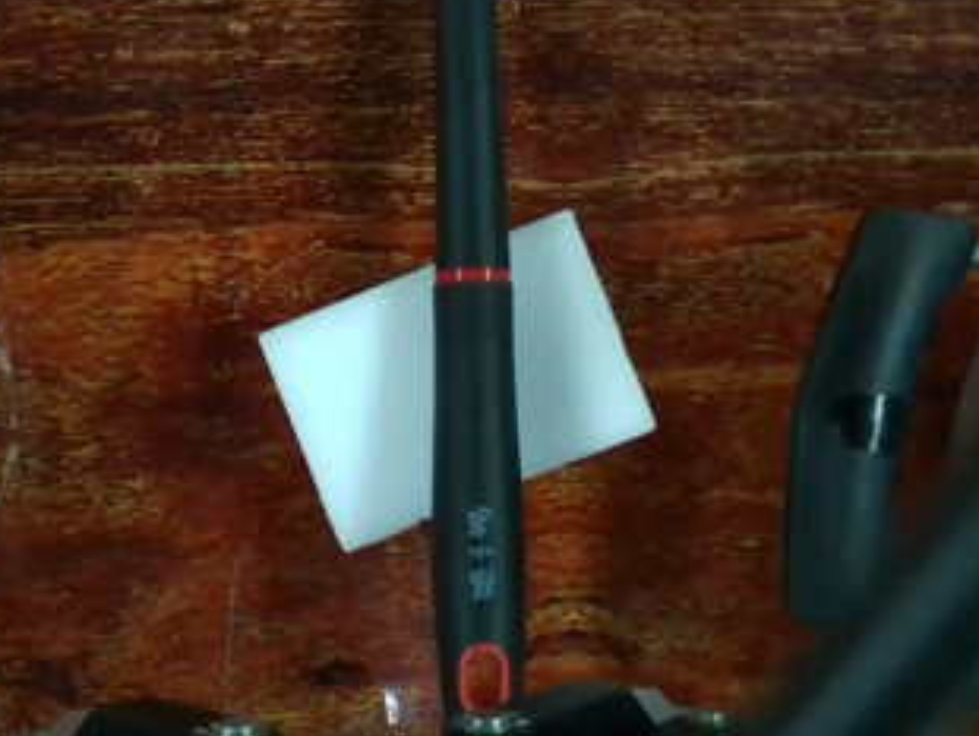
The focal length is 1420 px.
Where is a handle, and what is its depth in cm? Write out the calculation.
Position in the image: (904, 273)
Endpoints: (802, 620), (917, 213)
Size in the image = sqrt((917 - 802)**2 + (620 - 213)**2) = 423 px
True size ~ 10.2 cm
Depth = focal length * true size / size in the image = 1420 * 10.2 / 423 = 34.2 cm
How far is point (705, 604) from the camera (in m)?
0.452
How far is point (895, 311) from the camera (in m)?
0.341
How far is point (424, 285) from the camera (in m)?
0.417
